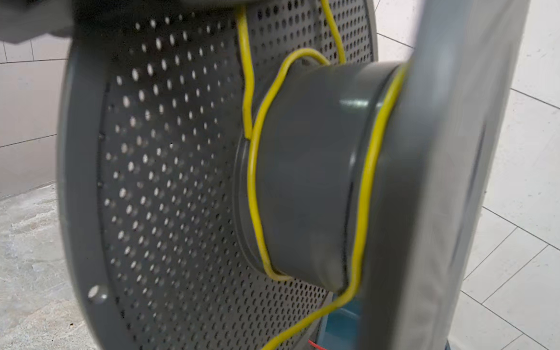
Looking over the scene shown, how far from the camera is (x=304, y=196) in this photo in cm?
10.5

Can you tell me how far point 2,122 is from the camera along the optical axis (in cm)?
46.0

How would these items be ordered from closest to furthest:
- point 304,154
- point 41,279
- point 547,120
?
point 304,154 → point 41,279 → point 547,120

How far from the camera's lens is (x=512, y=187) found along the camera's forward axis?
0.47m

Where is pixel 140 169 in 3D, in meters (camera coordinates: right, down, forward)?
(-0.036, -0.001, 0.079)

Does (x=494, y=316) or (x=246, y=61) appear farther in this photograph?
(x=494, y=316)

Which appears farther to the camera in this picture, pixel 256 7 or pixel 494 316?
pixel 494 316

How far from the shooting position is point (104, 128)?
0.07m

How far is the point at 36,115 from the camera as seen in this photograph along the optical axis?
0.50m

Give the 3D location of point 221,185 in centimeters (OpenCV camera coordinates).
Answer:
(-2.0, 0.4, 10.4)

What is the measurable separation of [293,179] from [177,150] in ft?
0.13

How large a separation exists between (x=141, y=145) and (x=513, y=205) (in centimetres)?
52.3

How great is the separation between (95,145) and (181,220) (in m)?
0.03

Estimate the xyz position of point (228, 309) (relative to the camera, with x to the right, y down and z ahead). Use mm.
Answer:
(-19, 46, 112)

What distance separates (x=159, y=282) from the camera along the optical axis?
0.284 feet

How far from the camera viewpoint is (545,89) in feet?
1.42

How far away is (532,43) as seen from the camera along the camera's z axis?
0.43 metres

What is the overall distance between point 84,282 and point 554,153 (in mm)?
524

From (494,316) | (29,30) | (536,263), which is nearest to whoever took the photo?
(29,30)

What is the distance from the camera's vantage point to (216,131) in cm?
10.0

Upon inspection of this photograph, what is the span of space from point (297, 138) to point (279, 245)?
0.114 feet

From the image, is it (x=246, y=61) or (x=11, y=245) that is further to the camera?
(x=11, y=245)

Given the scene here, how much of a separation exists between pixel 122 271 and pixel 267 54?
0.264ft
